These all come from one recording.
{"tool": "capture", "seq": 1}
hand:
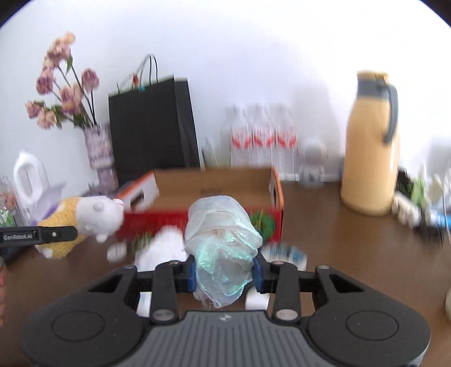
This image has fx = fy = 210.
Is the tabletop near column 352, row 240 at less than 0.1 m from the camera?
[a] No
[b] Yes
a

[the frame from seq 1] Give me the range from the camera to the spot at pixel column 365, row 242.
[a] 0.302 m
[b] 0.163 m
a

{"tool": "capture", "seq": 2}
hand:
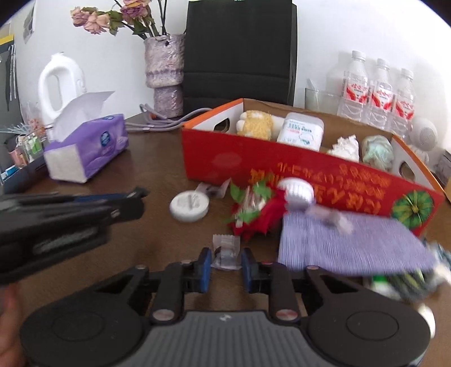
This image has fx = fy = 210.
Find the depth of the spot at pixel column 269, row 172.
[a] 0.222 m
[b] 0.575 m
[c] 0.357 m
a

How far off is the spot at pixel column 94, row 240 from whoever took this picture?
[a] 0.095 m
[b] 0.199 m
a

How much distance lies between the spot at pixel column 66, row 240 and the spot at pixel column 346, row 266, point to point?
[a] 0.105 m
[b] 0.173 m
b

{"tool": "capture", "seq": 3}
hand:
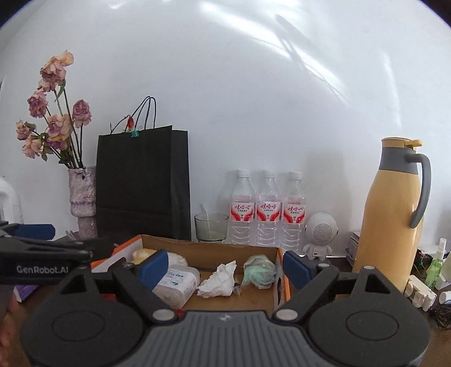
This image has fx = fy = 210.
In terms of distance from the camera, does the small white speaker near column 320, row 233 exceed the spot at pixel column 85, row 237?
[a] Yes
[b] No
b

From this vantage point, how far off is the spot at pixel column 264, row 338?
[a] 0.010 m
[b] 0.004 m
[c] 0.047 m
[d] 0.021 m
c

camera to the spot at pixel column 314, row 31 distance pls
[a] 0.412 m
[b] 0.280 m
a

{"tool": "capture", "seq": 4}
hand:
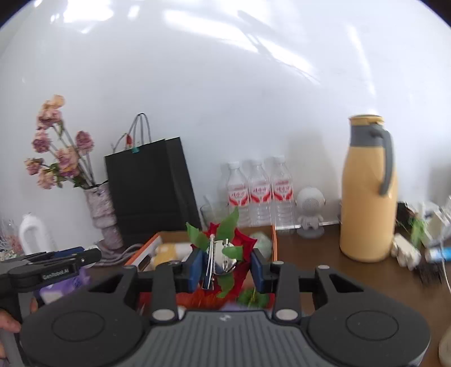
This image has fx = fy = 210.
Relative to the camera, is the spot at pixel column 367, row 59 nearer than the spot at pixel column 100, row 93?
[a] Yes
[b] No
a

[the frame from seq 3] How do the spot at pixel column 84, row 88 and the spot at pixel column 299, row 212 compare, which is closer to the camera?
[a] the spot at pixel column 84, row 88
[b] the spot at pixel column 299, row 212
b

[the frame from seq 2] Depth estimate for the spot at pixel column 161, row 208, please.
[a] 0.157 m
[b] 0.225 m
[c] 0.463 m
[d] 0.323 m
b

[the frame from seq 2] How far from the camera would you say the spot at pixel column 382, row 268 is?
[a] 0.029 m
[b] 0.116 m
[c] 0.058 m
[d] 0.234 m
b

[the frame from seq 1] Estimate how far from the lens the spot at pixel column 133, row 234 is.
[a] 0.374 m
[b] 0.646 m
a

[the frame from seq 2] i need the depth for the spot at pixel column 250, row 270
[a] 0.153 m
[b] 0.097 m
b

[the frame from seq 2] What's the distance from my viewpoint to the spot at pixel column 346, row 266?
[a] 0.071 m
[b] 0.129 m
b

